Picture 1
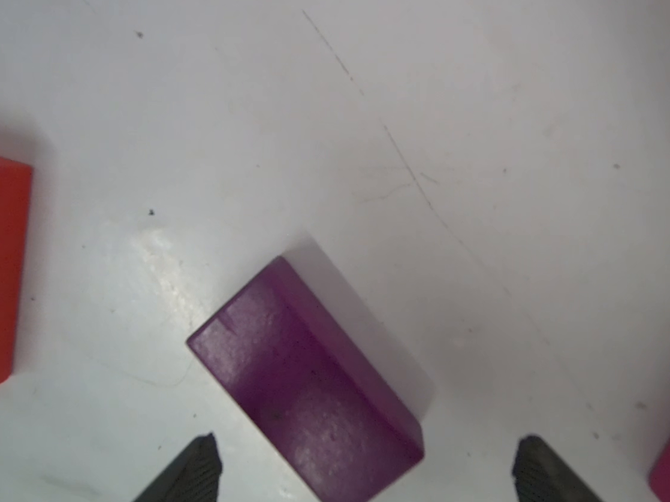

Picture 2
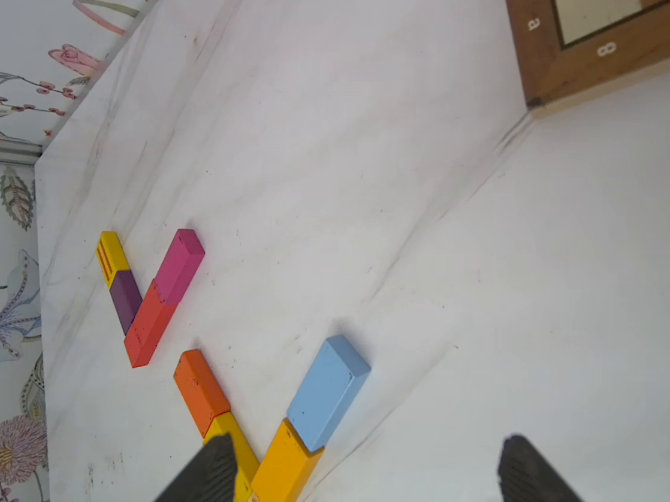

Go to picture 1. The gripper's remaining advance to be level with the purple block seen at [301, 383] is one centimetre.
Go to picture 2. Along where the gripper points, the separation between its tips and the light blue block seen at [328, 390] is eleven centimetres.
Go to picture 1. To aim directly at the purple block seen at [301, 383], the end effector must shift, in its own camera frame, up.
